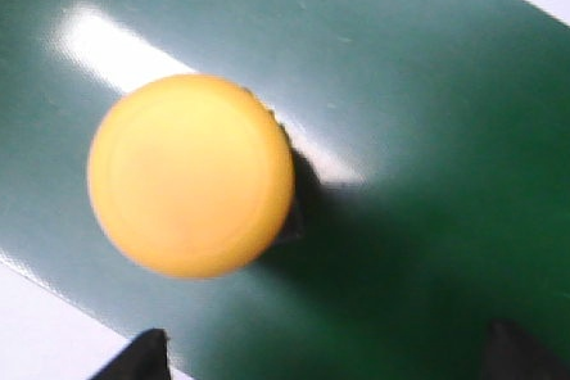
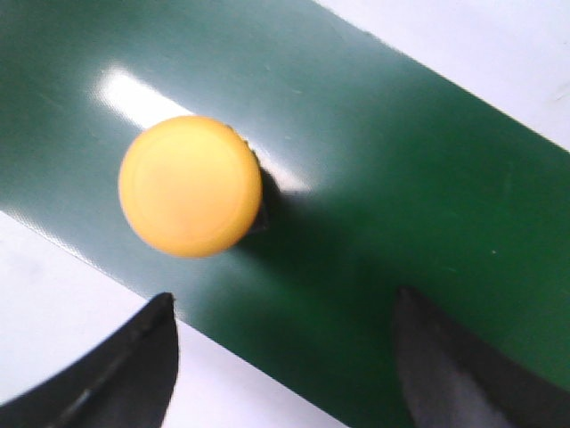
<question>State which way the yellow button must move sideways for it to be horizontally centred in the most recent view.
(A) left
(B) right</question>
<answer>(B) right</answer>
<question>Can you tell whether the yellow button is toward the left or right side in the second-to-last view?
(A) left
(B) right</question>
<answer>(A) left</answer>
